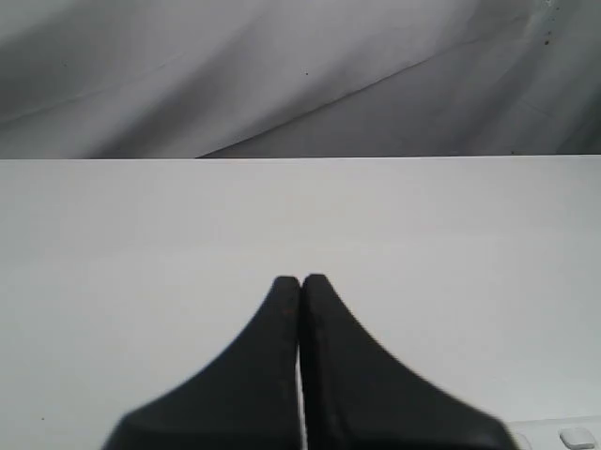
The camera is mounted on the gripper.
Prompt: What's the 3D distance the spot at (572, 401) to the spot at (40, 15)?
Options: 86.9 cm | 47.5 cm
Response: 86.9 cm

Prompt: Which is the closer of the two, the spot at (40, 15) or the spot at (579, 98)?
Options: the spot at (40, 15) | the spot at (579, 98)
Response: the spot at (40, 15)

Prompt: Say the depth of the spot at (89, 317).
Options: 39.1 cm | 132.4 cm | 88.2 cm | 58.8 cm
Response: 39.1 cm

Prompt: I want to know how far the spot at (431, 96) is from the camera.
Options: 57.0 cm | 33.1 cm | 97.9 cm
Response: 97.9 cm

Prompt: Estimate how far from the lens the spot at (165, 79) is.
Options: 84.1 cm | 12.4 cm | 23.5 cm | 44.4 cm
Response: 84.1 cm

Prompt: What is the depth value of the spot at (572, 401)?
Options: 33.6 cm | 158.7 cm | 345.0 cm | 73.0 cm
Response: 33.6 cm

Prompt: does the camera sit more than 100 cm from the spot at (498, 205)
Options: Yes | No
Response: No

